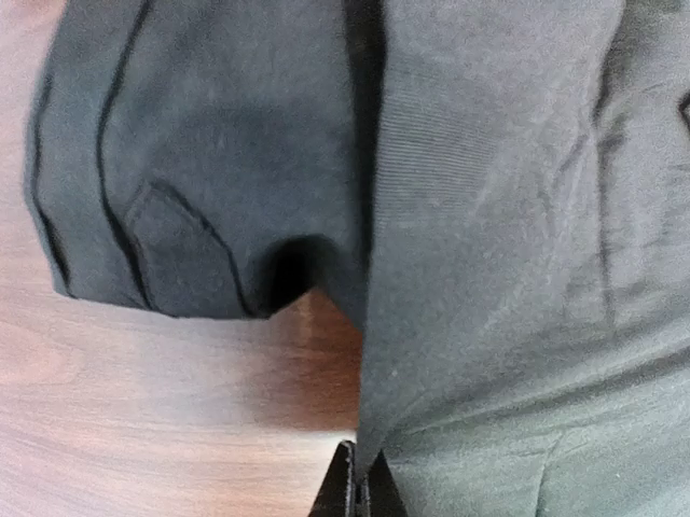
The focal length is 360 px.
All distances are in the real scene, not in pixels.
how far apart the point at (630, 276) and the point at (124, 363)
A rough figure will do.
173 mm.
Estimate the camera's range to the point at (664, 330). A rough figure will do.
99 mm.
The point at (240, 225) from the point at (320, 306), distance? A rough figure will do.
33 mm.
